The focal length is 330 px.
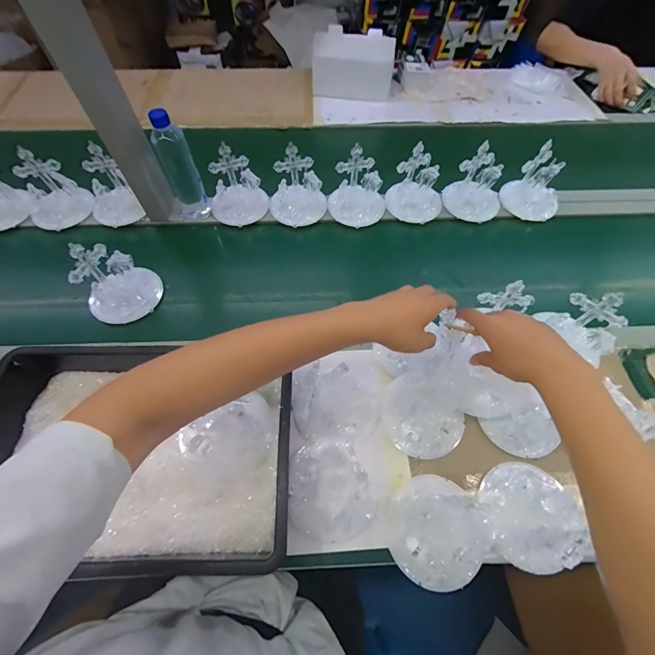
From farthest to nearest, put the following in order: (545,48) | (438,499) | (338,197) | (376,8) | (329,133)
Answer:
(376,8) → (545,48) → (329,133) → (338,197) → (438,499)

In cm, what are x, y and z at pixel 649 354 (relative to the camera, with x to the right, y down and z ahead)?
(57.7, 4.8, 58.4)

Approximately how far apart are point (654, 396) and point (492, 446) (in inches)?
11.83

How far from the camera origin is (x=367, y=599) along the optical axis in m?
0.979

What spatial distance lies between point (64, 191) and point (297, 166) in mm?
525

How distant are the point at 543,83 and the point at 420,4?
162.6 centimetres

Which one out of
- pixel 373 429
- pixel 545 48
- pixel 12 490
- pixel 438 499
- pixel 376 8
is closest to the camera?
pixel 12 490

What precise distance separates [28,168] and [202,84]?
2.013ft

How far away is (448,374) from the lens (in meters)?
0.510

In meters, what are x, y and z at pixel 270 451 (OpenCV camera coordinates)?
(-0.078, 0.170, 0.447)

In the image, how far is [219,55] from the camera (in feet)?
6.975

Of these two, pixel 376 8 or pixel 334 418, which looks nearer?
pixel 334 418

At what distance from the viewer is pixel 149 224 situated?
75.0cm

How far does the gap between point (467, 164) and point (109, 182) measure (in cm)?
79.9

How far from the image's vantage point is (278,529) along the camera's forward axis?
1.225ft

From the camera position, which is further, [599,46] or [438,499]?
[599,46]

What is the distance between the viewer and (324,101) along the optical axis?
100.8cm

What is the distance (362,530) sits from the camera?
441 mm

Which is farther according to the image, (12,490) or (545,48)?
(545,48)

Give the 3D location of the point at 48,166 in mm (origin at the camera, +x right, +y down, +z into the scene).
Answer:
(-585, -338, 684)

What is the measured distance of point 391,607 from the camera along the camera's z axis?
38.35 inches

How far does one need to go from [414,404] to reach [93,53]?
2.274 feet

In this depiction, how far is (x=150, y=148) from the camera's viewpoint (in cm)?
62.3
